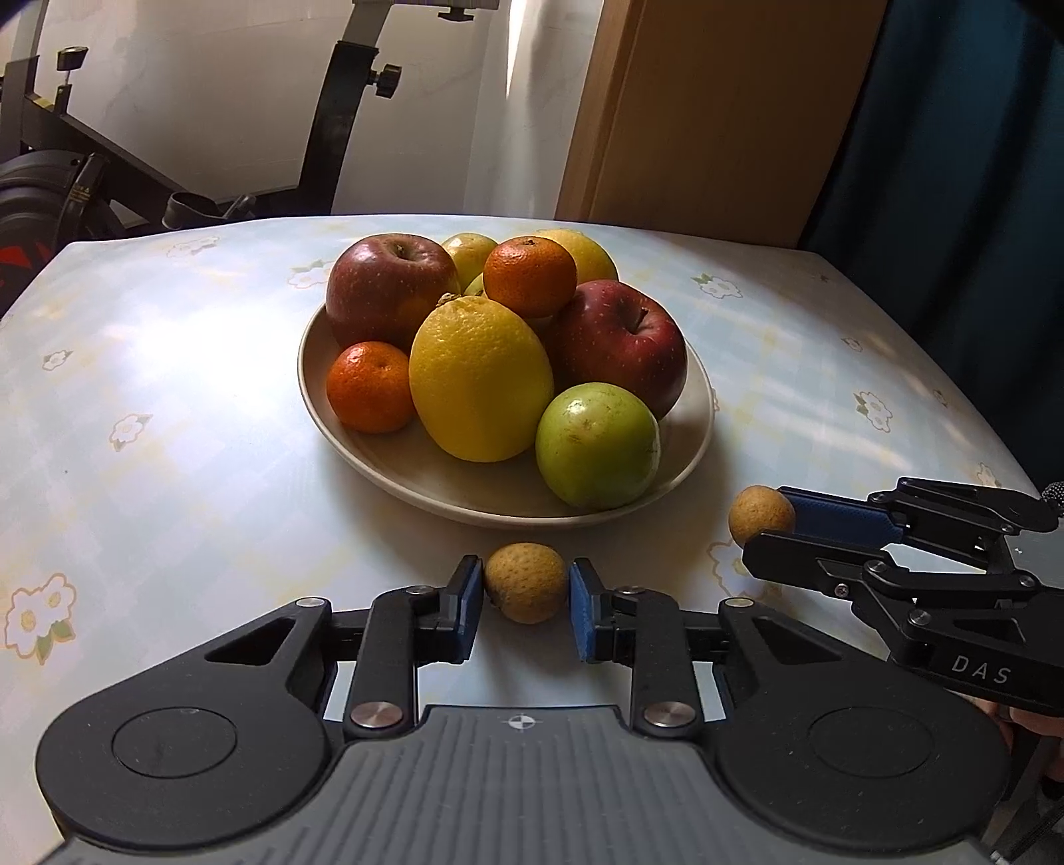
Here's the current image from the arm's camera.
1. What's the grasp width for the green apple seen at (598, 446)? Answer in a sentence.
It measures about 4.4cm.
2. Determine whether the yellow citrus seen at (480, 380) or the small round tan-brown rough-skinned fruit seen at (525, 581) is closer to the camera. Answer in a sentence.
The nearer one is the small round tan-brown rough-skinned fruit.
3. Along the viewing direction, how far away is the bench seen at (165, 466)? Answer in a sentence.
I'd say 17.8cm.
